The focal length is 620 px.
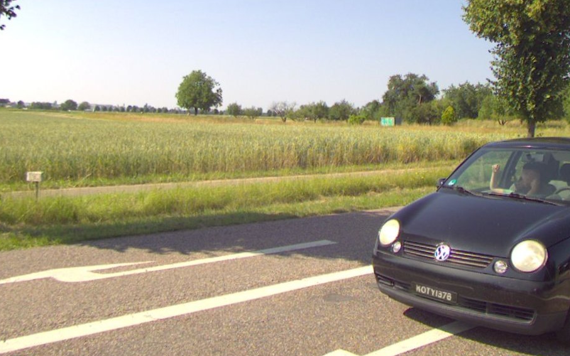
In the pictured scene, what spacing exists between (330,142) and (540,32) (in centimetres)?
789

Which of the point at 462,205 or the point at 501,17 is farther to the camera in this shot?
the point at 501,17

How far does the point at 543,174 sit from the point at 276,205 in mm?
5863

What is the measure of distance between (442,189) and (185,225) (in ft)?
15.3

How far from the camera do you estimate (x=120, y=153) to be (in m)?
17.1

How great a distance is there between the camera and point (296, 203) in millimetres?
13356

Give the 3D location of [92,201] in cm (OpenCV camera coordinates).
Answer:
(-348, 42, 1116)

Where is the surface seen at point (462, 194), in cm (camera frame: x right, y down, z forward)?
(147, 13, 530)

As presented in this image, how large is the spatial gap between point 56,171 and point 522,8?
49.2ft

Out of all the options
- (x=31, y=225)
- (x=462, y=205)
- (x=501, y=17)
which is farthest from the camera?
(x=501, y=17)

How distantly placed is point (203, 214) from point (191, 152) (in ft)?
26.7

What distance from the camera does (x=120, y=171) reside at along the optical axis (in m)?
16.9

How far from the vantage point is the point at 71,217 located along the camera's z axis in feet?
33.7

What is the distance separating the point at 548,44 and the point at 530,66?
903 millimetres

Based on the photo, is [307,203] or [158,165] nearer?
[307,203]

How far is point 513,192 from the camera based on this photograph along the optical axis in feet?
17.1

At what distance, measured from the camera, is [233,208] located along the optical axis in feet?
39.0

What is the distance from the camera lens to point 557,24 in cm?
2059

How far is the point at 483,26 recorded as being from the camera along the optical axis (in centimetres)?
2167

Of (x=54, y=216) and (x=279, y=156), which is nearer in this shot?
(x=54, y=216)

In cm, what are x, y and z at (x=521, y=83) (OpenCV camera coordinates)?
(786, -305, 2098)

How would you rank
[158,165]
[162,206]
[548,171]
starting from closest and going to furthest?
1. [548,171]
2. [162,206]
3. [158,165]

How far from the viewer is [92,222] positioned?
10297 millimetres
